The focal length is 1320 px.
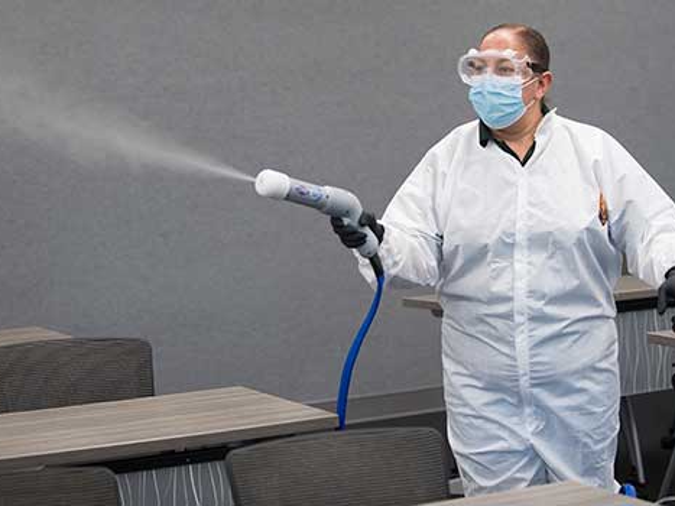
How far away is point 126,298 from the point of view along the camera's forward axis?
239 inches

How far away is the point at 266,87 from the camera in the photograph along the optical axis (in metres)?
6.35

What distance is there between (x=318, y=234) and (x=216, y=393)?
10.2 feet

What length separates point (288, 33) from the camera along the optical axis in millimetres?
6398

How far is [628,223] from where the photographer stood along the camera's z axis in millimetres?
2960

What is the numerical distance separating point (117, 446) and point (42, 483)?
541mm

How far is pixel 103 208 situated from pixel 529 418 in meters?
3.41

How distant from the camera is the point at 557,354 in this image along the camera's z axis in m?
2.97

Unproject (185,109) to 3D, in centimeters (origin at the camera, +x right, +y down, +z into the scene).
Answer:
(-71, -67, 615)

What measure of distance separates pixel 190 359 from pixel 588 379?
348cm

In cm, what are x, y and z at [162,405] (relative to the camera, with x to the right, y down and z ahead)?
(-44, 38, 329)

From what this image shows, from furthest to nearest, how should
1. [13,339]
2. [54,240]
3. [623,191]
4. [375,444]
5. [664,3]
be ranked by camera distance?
[664,3]
[54,240]
[13,339]
[623,191]
[375,444]

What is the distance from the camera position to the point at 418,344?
22.4 feet

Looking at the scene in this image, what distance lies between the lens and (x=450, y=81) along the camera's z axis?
6823mm

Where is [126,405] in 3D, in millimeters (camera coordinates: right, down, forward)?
(-530, 383, 3310)

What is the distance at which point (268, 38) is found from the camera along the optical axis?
20.8ft

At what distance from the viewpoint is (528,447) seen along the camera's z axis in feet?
9.78

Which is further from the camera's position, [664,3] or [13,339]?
[664,3]

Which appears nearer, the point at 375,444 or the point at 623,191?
the point at 375,444

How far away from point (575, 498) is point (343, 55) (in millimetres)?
4513

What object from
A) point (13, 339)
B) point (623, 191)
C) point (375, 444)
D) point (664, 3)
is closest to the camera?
point (375, 444)

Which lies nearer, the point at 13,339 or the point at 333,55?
the point at 13,339

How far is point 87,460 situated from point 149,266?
133 inches
